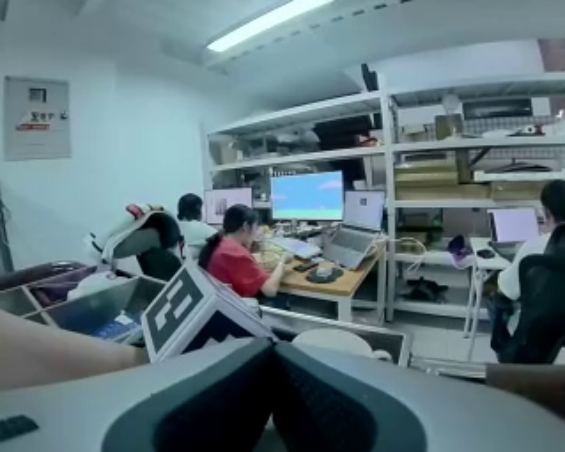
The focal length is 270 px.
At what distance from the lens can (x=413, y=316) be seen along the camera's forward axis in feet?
6.967

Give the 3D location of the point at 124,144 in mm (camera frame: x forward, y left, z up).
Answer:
(2092, 1404, 717)

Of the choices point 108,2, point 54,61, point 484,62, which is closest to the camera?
point 54,61

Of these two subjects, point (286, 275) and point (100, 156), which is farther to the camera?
point (100, 156)

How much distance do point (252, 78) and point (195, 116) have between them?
0.869 meters

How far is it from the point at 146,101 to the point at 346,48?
6.873ft

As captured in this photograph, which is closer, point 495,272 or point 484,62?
point 495,272

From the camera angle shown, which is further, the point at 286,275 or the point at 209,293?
the point at 286,275

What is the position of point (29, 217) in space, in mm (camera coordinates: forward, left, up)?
(1375, 1702, 33)

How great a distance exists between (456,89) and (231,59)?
8.744ft

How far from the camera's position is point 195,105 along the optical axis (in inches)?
110.78

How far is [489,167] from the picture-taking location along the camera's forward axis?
165.5cm

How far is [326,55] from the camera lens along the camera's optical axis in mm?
2503

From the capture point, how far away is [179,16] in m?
2.015

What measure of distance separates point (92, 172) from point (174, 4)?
1645 mm

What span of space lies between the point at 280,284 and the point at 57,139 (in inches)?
72.07

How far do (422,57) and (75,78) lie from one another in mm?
4309

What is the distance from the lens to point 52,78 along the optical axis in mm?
1366

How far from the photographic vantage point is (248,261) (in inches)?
52.55

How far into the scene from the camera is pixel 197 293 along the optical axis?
17.4 cm

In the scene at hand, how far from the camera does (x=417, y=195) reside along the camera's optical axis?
6.140 ft

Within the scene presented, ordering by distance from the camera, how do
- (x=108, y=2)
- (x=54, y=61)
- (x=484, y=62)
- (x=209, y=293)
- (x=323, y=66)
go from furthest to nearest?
(x=484, y=62), (x=323, y=66), (x=108, y=2), (x=54, y=61), (x=209, y=293)

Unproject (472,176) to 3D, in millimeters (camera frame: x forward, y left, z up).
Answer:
(1692, -1370, 339)
